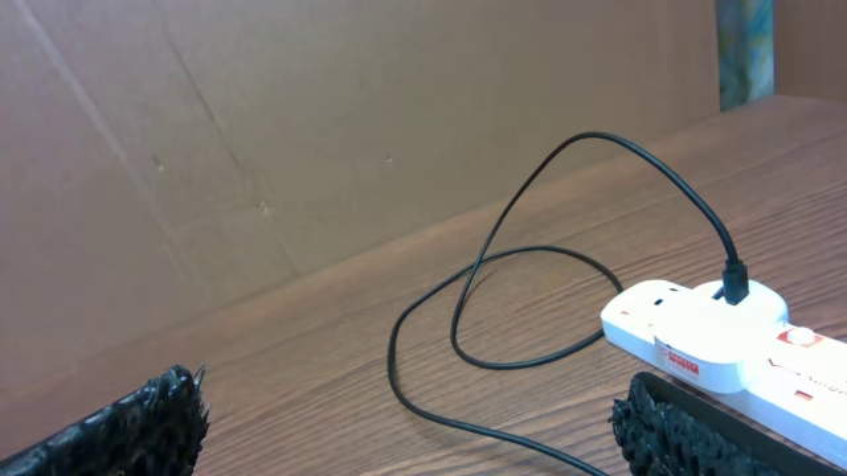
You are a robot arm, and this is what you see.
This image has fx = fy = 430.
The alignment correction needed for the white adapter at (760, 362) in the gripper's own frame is 18.4 cm to the right and 8.7 cm down.
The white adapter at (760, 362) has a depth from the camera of 23.0 cm.
